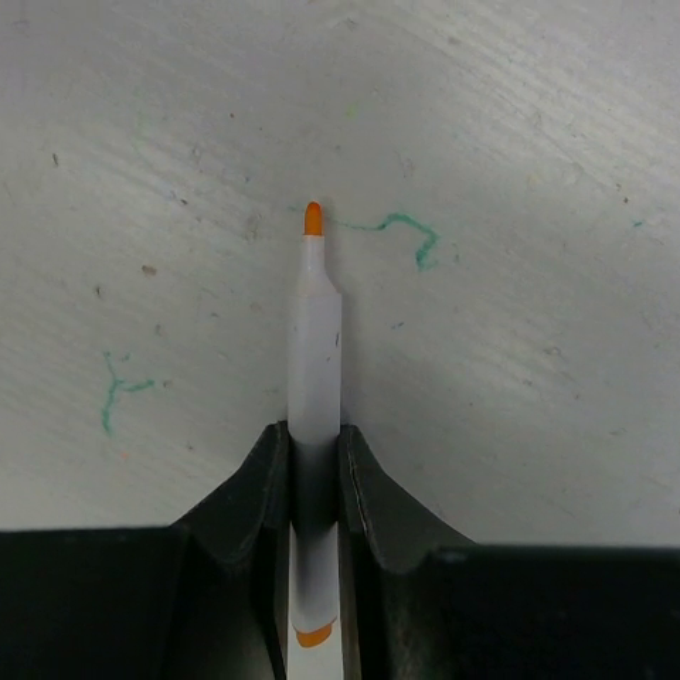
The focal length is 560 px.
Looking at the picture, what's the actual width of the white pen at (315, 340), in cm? 1.3
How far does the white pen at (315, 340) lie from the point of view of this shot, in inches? 5.4
